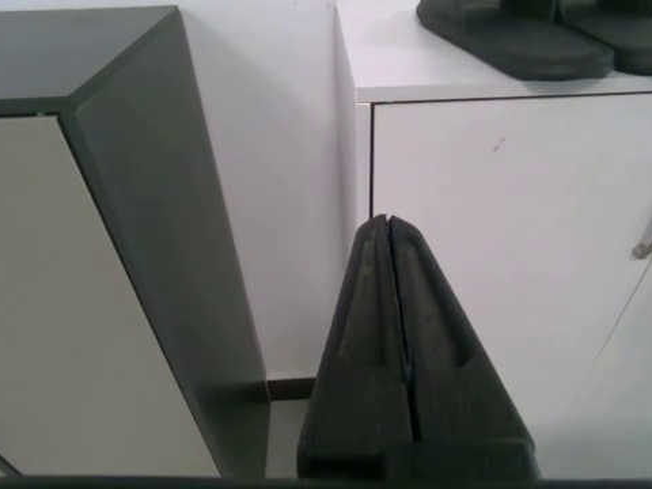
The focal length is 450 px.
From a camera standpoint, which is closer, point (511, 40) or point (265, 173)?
point (511, 40)

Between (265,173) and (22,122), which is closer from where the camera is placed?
(22,122)

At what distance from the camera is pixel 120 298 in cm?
37.9

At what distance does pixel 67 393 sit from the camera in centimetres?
45.9

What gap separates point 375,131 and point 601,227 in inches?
8.01

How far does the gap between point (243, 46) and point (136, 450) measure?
48.3cm

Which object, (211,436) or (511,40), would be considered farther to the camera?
(211,436)

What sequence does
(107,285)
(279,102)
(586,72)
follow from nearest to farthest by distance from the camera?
(586,72)
(107,285)
(279,102)

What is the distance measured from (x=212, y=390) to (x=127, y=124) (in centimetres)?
33.0

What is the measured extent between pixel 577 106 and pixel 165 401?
464mm

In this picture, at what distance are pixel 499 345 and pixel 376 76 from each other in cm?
29.1

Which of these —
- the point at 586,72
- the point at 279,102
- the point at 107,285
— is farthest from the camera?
the point at 279,102

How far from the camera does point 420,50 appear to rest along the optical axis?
1.068 ft

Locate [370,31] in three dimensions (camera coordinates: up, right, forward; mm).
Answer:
(173, 36, 361)

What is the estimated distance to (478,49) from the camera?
0.302 meters

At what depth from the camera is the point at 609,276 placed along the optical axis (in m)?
0.374

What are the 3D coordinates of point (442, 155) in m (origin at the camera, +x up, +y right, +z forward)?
(0.061, 0.080, 0.302)

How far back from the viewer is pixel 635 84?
0.900 feet

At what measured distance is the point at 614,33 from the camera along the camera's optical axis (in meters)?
0.299

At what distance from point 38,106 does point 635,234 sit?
0.437 meters

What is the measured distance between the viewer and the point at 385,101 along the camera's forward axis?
28.6cm

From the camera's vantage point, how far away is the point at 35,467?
1.800ft

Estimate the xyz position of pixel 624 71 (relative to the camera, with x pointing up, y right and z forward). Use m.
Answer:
(0.114, 0.195, 0.279)
